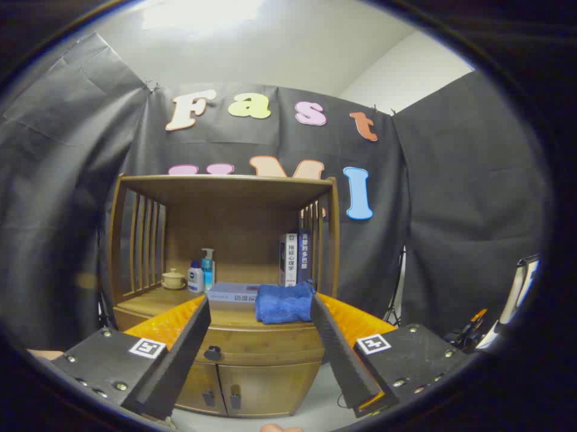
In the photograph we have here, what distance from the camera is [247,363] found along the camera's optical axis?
12.70 inches

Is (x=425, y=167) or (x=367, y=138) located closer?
(x=425, y=167)

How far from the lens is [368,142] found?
1.059 m

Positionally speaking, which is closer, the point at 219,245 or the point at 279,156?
the point at 219,245

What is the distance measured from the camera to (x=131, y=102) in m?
0.680

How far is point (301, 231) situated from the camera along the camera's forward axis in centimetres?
59.9

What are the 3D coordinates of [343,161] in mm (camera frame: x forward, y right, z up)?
(987, 299, 335)

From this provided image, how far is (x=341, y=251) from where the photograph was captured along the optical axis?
2.878ft

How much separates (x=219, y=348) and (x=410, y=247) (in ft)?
3.565

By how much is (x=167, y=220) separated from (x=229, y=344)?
1.932 feet

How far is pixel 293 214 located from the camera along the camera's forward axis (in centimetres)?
78.6

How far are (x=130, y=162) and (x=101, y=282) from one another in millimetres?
706

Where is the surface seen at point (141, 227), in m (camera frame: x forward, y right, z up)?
(0.474, -0.441, -0.034)

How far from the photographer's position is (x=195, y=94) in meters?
0.913

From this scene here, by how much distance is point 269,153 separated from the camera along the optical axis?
926 mm

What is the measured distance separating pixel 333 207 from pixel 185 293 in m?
0.555

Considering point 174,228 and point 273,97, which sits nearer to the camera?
point 174,228
